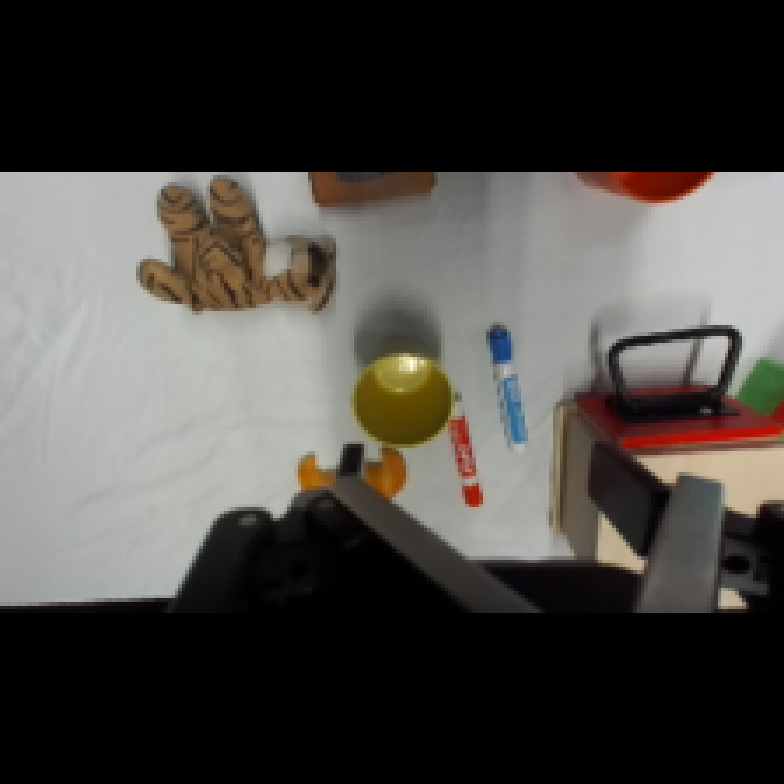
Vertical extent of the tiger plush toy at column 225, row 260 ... 2.9 inches
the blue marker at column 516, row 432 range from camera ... 15.4 inches
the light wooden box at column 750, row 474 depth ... 11.9 inches
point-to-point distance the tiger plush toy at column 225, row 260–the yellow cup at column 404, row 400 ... 7.1 inches
